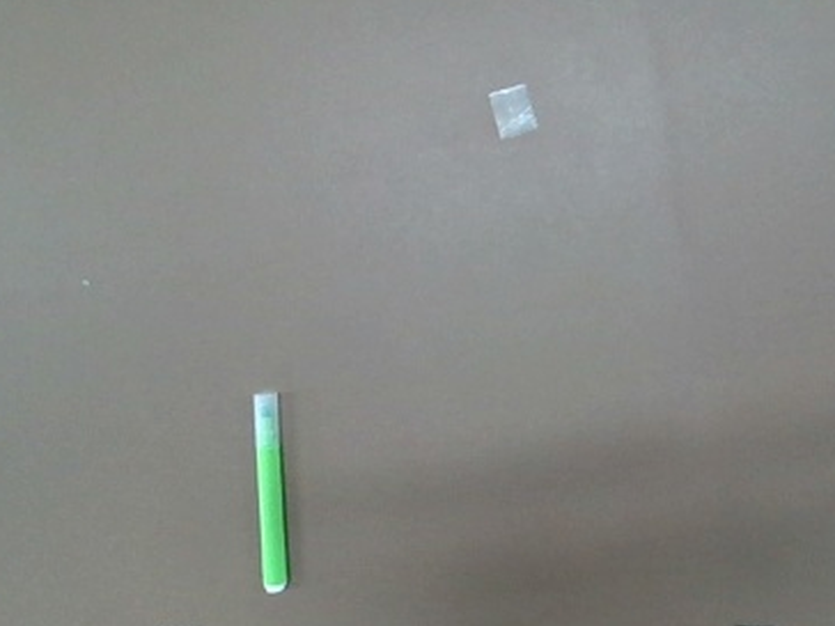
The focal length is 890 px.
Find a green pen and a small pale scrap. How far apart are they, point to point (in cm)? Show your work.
Green pen: at (269, 402), depth ≈ 58.3 cm
Small pale scrap: at (512, 111), depth ≈ 56.2 cm
Offset in the image plane ≈ 24.6 cm
Depth offset = 58.3 - 56.2 = 2.1 cm
Distance = sqrt(offset in the image plane^2 + depth offset^2) = sqrt(24.6^2 + 2.1^2) = 24.7 cm
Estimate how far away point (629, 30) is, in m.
0.55
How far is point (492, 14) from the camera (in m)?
0.56
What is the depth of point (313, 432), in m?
0.58
